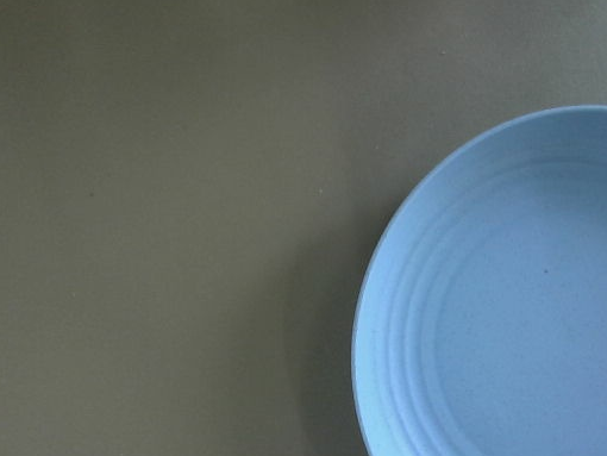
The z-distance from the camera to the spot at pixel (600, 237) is twenty-seven centimetres.
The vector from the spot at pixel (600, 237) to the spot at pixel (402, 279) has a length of eleven centimetres.
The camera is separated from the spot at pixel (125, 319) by twenty-six centimetres.
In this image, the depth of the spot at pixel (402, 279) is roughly twenty-six centimetres.
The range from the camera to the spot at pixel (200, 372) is twenty-six centimetres.
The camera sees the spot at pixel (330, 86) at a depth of twenty-seven centimetres.
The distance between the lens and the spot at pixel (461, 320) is twenty-seven centimetres.
